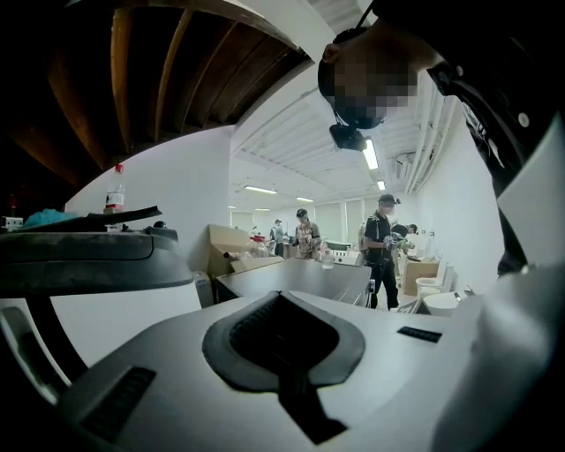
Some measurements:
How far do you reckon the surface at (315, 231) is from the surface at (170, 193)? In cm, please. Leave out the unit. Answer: 186
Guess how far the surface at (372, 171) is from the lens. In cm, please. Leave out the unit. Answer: 298
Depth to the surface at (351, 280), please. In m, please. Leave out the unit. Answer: 0.47
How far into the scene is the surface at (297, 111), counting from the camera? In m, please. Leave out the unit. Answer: 1.44
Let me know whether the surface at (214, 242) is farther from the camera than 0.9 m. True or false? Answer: true
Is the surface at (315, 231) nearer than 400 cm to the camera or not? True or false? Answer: true
